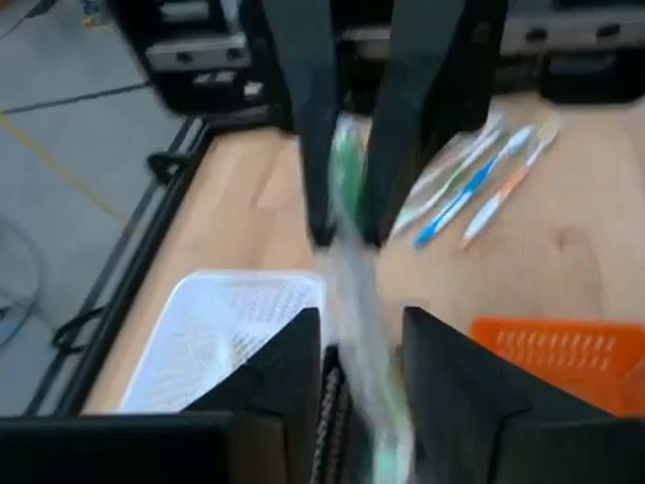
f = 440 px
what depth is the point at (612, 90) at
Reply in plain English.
0.160 m, roughly.
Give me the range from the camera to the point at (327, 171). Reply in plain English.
The point at (327, 171) sits about 0.115 m away.
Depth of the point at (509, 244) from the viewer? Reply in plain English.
Maybe 0.410 m.
